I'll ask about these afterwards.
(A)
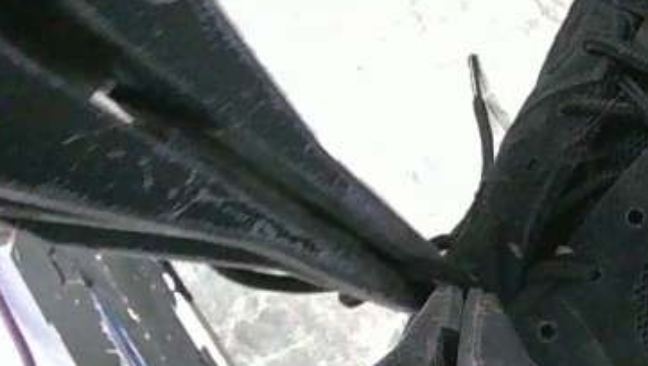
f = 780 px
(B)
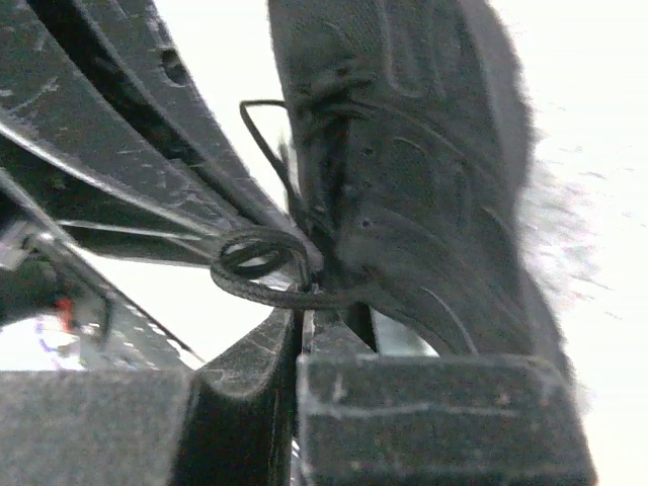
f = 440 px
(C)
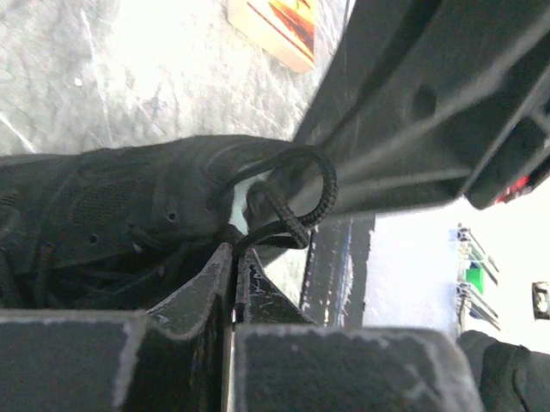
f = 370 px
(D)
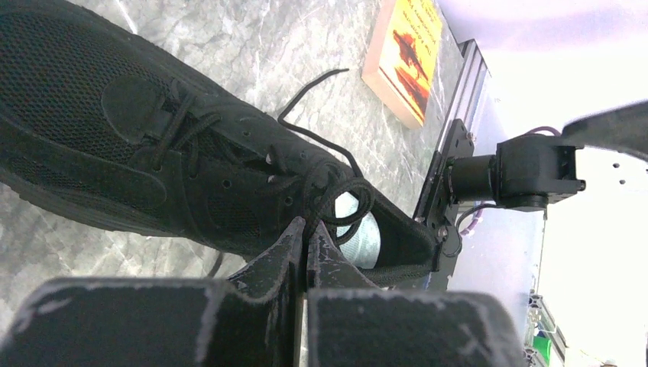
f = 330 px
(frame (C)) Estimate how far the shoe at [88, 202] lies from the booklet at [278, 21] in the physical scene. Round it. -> My estimate is 27 centimeters.
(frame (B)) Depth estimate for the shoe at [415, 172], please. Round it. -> I'd estimate 17 centimeters.
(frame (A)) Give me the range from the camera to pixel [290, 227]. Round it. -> About 13 centimeters from the camera.
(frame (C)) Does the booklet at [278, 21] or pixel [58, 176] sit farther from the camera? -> That's the booklet at [278, 21].
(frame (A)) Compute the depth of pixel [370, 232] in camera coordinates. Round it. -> 14 centimeters, roughly.
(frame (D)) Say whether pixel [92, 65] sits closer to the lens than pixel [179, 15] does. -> yes
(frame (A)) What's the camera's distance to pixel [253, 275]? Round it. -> Somewhere near 18 centimeters.
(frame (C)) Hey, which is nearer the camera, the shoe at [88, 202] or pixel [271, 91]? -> The shoe at [88, 202], I think.
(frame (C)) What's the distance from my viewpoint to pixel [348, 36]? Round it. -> 10 centimeters.
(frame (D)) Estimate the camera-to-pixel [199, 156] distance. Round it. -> 15 centimeters or so.
